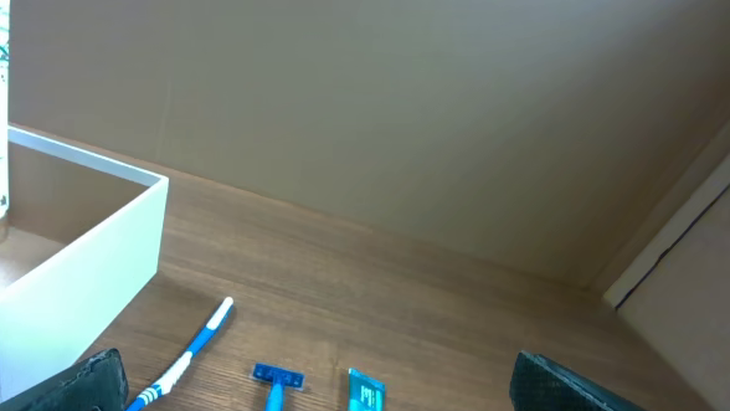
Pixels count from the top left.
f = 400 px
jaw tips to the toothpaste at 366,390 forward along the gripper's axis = 16.9 cm
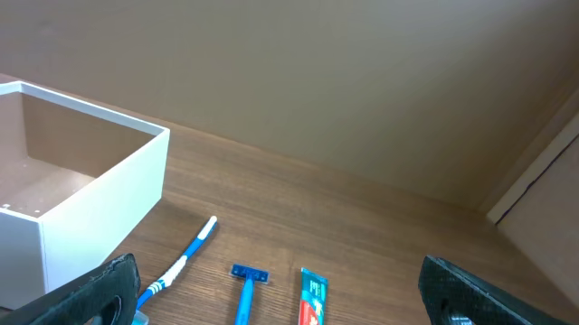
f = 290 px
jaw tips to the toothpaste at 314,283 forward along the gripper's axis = 16.8 cm
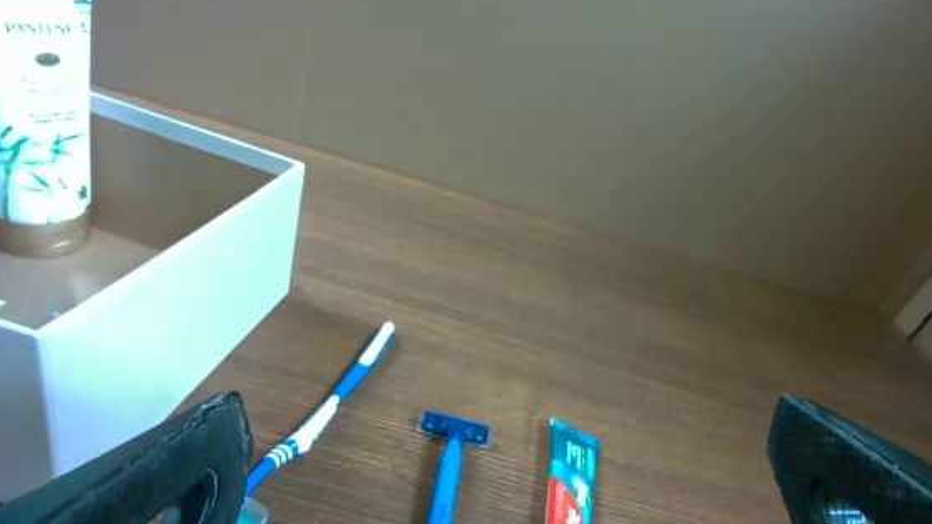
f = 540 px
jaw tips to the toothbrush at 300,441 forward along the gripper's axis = 13.0 cm
